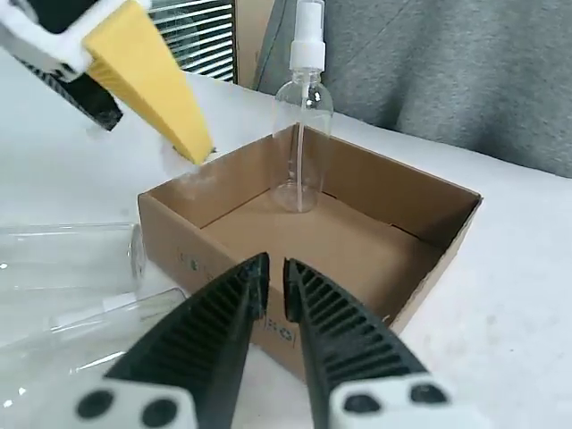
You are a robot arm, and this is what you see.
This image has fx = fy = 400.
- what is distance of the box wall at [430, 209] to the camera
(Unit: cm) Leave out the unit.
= 28.3
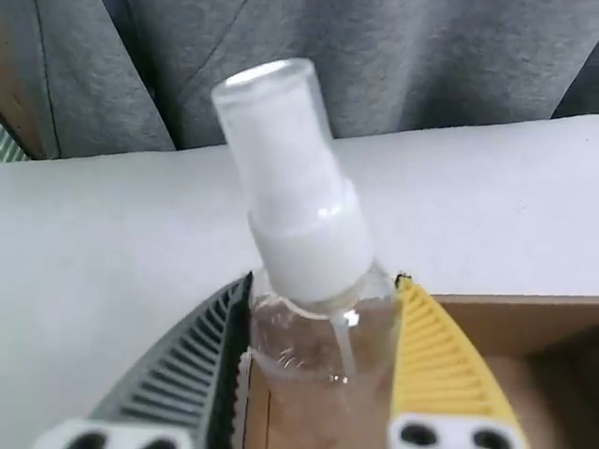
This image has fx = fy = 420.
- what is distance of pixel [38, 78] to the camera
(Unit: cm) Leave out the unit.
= 29.3
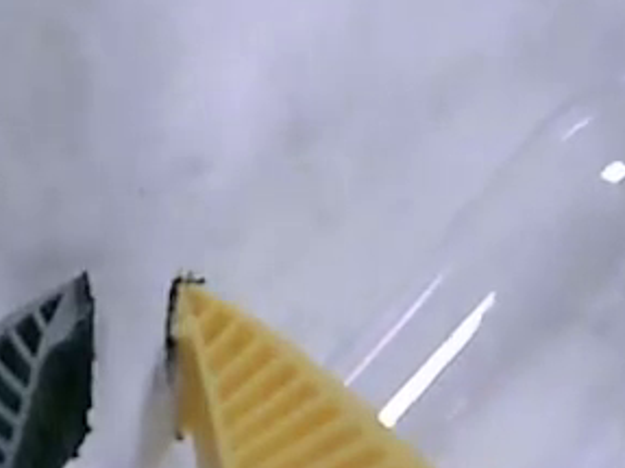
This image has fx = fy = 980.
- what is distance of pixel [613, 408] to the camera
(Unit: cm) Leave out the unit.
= 15.1
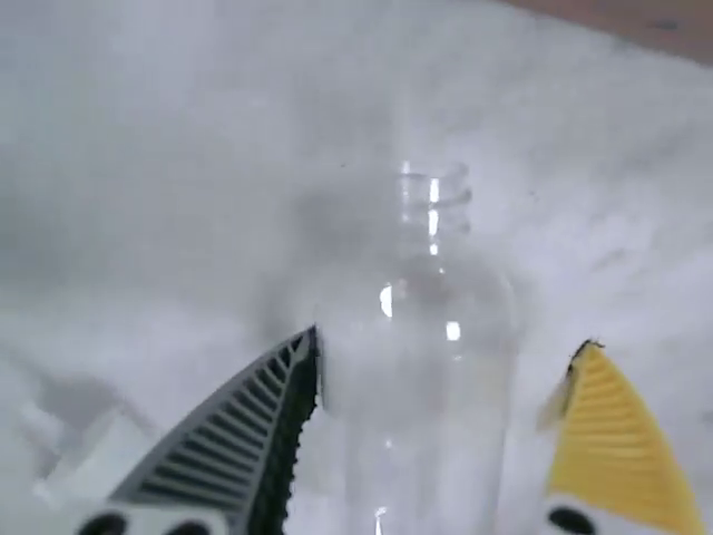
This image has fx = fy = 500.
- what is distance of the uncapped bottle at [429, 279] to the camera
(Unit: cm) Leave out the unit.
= 12.2
